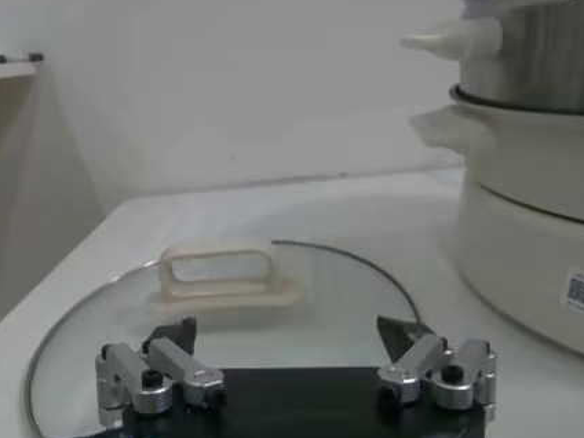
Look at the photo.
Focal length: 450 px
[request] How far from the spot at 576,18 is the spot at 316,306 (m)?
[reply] 0.243
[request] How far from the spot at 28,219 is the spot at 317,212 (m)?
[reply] 0.471
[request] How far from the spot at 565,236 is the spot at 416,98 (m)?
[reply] 0.416
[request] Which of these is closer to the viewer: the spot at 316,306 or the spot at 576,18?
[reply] spot at 576,18
